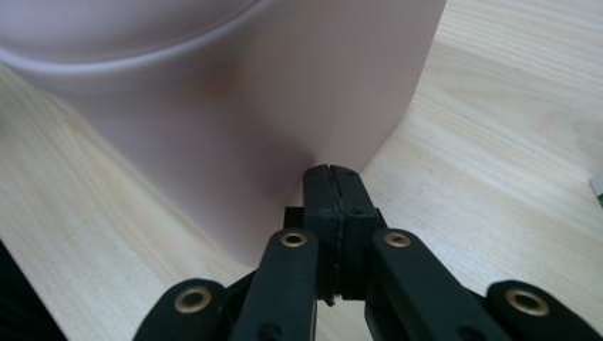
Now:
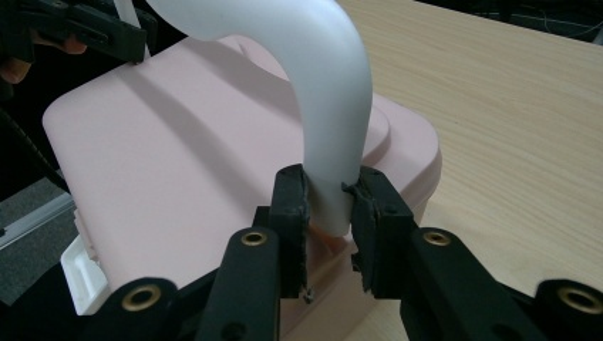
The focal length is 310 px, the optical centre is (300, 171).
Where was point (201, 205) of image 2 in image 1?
out of view
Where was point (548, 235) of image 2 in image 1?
[566, 85]
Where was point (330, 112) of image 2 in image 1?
out of view
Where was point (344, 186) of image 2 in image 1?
moved
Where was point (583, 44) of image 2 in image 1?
out of view
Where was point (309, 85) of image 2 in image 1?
out of view
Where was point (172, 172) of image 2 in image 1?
out of view
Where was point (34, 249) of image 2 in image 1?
out of view
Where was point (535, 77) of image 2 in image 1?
out of view
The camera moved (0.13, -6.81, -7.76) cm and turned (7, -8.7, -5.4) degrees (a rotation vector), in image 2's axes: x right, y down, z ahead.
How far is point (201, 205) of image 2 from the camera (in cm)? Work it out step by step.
Same point in image 1: out of view, so can't triangulate
Depth ≈ 14.5 cm
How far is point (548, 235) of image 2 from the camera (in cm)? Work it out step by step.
Same point in image 1: (566, 85)
Lens distortion: small
Without the rotation = (566, 85) rotated by (-7, 8.7, 5.4) degrees = (659, 145)
Parallax in x = 659 - 548 = 111 px
Pixels from centre = 659 - 300 = 359 px
Depth = (focal length * move right - pixels from centre * move ahead) / parallax = (310 * 0.13 - 359 * (-7.76)) / 111 = (40.3 - (-2785.84)) / 111 = 2826.14 / 111 = 25.5 cm
